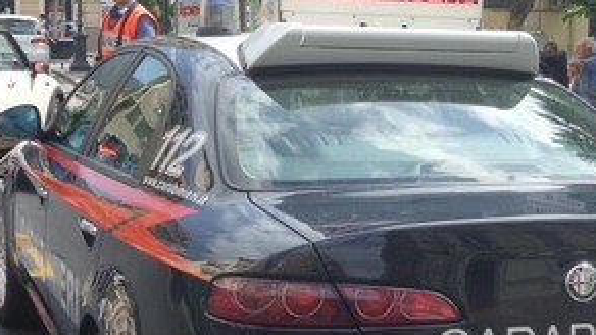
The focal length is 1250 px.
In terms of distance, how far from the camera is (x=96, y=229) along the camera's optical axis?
12.9 ft

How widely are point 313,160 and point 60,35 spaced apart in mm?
41935

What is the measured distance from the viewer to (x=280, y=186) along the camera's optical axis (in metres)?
3.30

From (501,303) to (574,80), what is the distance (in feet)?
45.7

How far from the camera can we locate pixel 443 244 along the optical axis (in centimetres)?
292

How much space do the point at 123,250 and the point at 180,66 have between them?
722mm

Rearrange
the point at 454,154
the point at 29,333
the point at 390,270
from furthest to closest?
the point at 29,333
the point at 454,154
the point at 390,270

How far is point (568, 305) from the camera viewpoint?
3001 millimetres

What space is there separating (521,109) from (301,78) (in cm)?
71

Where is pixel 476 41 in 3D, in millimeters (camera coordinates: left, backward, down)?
(-563, -3917, -395)

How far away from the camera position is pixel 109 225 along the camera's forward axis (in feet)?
12.5

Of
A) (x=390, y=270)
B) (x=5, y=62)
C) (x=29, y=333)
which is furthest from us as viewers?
(x=5, y=62)

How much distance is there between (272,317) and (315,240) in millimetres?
207

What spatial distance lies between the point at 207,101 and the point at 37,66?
9.55 m

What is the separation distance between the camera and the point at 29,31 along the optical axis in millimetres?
37138

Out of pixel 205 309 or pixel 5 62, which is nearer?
pixel 205 309

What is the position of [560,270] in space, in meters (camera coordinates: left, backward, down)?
(-0.63, -2.99, 0.25)

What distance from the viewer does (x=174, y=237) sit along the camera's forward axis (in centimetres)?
323

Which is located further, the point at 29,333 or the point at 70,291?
the point at 29,333

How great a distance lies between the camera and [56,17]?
171 feet

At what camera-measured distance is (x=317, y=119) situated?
3.58m

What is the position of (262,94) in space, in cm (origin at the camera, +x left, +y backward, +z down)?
(10, -366, -21)

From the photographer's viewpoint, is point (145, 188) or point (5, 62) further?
point (5, 62)
